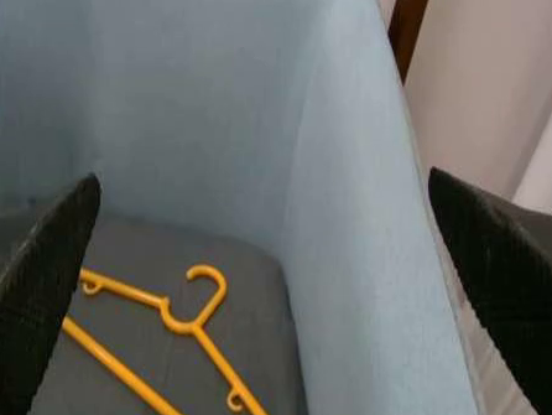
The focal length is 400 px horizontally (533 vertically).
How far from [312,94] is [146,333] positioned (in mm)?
359

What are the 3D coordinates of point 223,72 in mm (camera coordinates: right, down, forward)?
(-86, -165, 641)

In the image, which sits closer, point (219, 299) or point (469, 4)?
point (219, 299)

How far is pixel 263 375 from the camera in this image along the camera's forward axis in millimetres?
511

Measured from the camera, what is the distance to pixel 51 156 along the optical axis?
0.660 metres

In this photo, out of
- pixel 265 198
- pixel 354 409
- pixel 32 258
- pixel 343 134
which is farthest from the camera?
pixel 265 198

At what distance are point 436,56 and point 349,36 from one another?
319 mm

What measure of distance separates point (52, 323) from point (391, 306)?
1.093 ft

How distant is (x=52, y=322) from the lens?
8.9 cm

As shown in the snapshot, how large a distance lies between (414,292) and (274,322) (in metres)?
0.244

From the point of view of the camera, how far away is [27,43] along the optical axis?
59.4cm

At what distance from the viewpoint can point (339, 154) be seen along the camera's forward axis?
0.509 meters

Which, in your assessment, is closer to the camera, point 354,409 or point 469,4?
point 354,409

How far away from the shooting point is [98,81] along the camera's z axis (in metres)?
0.626

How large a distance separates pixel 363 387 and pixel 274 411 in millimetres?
148

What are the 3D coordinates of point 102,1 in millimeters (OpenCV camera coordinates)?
(-271, -241, 587)

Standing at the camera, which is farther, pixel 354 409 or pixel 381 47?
pixel 381 47

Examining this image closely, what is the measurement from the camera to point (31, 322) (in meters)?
0.080

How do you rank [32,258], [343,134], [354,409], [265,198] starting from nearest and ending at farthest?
[32,258], [354,409], [343,134], [265,198]

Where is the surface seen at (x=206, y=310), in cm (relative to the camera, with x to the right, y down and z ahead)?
(-9.5, 10.3, 53.5)

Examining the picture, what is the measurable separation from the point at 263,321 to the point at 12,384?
1.670ft

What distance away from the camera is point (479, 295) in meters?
0.111

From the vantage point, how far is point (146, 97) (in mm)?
642
